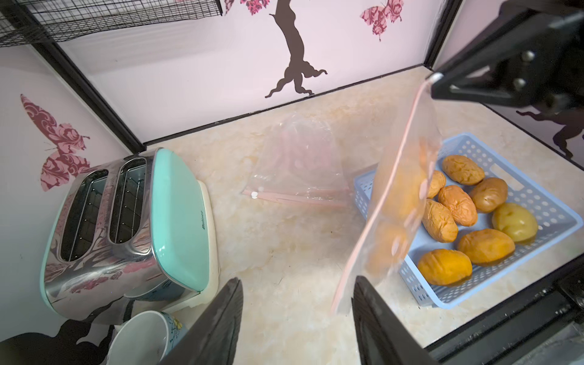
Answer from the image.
(1) Can you tell how far the point at (114,134) is from the camera? In mm, please. Digits only.
Solution: 604
(2) Can you tell how far the point at (414,276) is from the camera? In mm, please. Digits only.
Solution: 358
(3) Can you tell how far the point at (316,242) is from the camera? In mm, please. Digits only.
Solution: 455
(4) Can you tell how far the point at (119,51) is from the camera? In mm, please. Digits only.
Solution: 508
(5) Can you tell how far the point at (507,269) is from the camera? In mm, please. Digits only.
Solution: 329
(6) Can you tell how far the point at (310,34) is from the camera? In mm, please. Digits only.
Solution: 656
(7) Could you estimate how far the point at (62,307) is from the camera? In mm, please. Digits only.
Solution: 267
(8) Estimate how far the point at (62,307) lies from the point at (114,134) in the physical scene. In mm, please. Digits only.
Solution: 493
